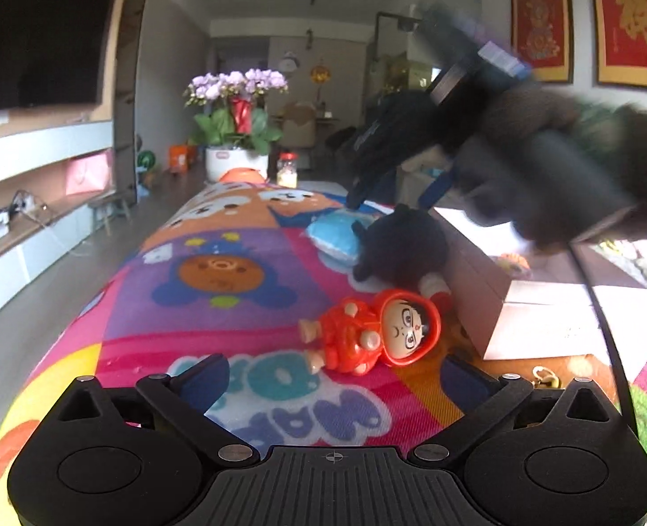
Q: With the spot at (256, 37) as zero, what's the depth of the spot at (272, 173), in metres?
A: -3.24
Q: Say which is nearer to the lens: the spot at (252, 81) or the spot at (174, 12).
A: spot at (252, 81)
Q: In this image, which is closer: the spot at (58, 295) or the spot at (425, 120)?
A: spot at (425, 120)
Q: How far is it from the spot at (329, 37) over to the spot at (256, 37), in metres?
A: 1.23
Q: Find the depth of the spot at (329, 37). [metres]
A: 4.52
